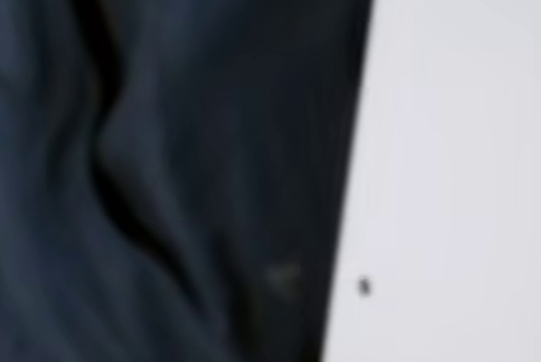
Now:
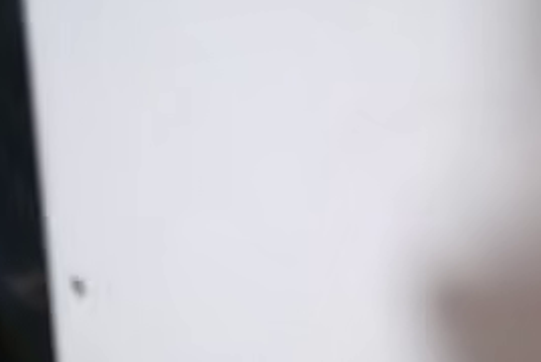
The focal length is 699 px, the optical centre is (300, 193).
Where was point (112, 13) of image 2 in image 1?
[470, 38]
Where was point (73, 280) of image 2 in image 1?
[361, 279]
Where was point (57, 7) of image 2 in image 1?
[408, 28]
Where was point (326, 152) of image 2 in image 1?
out of view
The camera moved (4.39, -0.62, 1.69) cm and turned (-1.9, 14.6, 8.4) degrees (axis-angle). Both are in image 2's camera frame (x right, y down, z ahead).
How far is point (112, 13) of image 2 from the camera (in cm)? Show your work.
In image 1: (470, 38)
Lens distortion: small
Corrected for the turn = (470, 38) rotated by (1.9, -14.6, -8.4) degrees = (264, 8)
Parallax in x = 264 - 112 = 152 px
Pixels from centre = 264 - 300 = -36 px
Depth = (focal length * move right - pixels from centre * move ahead) / parallax = (699 * 4.39 - (-36) * 1.69) / 152 = (3068.61 - (-60.84)) / 152 = 3129.45 / 152 = 20.6 cm
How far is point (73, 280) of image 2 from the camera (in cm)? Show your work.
In image 1: (361, 279)
Lens distortion: small
Corrected for the turn = (361, 279) rotated by (1.9, -14.6, -8.4) degrees = (193, 259)
Parallax in x = 193 - 73 = 120 px
Pixels from centre = 193 - 300 = -107 px
Depth = (focal length * move right - pixels from centre * move ahead) / parallax = (699 * 4.39 - (-107) * 1.69) / 120 = (3068.61 - (-180.83)) / 120 = 3249.44 / 120 = 27.1 cm
